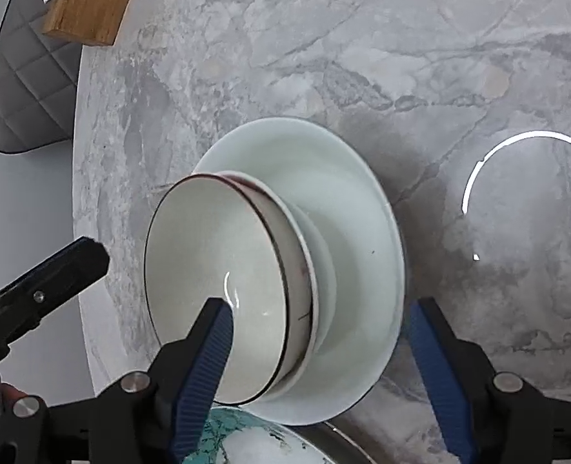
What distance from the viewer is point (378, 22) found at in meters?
0.211

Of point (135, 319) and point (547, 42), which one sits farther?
point (135, 319)

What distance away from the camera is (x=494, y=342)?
0.174m

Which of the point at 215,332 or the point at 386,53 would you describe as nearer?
the point at 215,332

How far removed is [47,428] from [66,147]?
41.20 inches

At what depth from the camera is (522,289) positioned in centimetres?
16.5

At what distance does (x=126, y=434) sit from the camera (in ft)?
0.218

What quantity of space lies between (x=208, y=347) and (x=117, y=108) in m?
0.413

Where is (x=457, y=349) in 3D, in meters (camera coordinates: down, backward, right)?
(0.030, -0.090, 0.043)

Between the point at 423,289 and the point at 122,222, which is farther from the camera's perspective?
the point at 122,222

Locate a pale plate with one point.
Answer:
(356, 209)

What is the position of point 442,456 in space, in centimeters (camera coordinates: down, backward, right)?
(13.2, -18.9, 8.7)

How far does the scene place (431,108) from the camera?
0.194 metres

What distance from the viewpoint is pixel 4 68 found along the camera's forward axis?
0.664 metres

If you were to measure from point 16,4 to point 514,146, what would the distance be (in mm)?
962

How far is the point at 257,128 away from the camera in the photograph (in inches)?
7.66

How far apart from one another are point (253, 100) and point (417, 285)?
173 mm

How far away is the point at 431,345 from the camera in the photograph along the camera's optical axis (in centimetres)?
9.8
